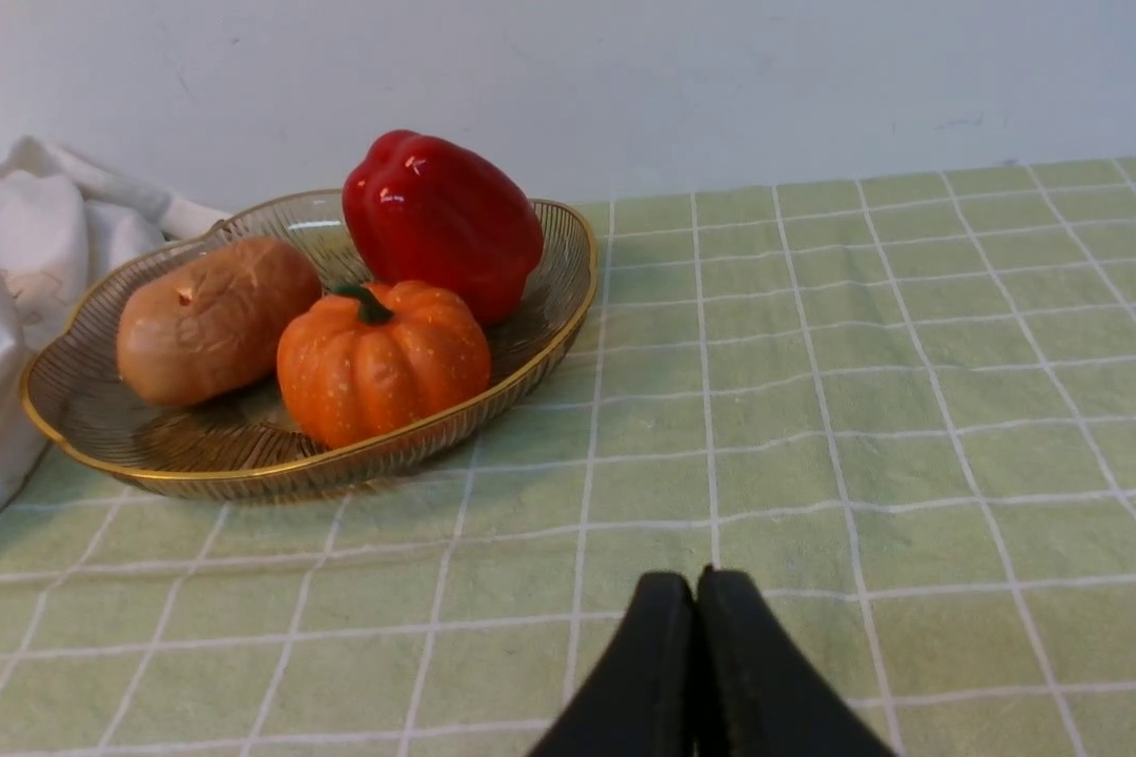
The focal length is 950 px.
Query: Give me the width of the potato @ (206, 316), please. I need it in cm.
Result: 5.7 centimetres
